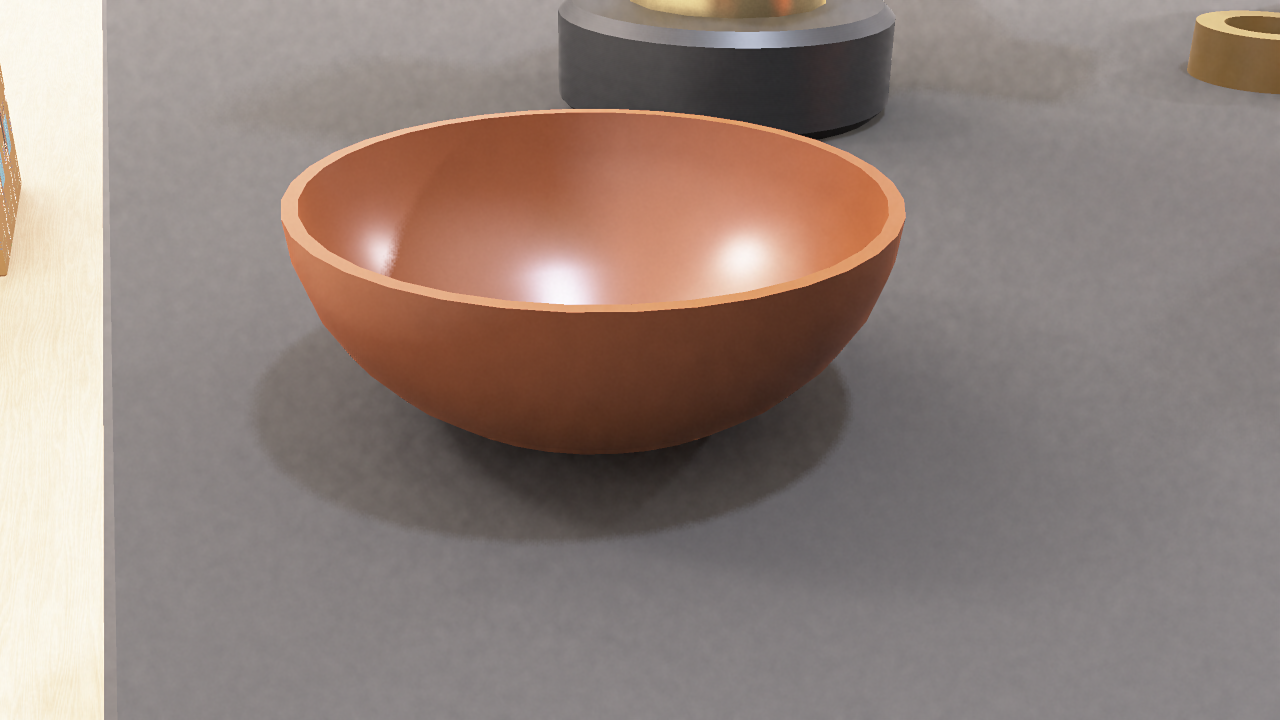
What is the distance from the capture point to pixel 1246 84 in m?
0.51

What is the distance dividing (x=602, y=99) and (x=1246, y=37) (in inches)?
9.23

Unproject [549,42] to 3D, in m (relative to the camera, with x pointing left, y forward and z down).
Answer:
(0.036, 0.562, -0.125)

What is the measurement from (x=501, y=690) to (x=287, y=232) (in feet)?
0.30

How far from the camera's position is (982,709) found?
19.7 cm

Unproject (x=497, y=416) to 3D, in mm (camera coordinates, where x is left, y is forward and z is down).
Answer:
(23, 234, 9)

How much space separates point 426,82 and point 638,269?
0.713ft

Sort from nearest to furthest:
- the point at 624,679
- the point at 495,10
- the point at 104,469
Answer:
the point at 624,679
the point at 104,469
the point at 495,10

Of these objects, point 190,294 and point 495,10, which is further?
point 495,10

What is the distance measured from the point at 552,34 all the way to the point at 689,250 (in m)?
0.29

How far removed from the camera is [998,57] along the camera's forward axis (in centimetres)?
55.0

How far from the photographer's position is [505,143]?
31.3 centimetres

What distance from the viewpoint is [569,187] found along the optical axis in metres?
0.32

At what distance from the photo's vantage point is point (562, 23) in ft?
1.51

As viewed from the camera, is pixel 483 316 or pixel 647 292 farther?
pixel 647 292

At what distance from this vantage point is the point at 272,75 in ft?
1.67

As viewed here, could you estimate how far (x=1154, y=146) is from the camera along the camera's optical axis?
444 millimetres
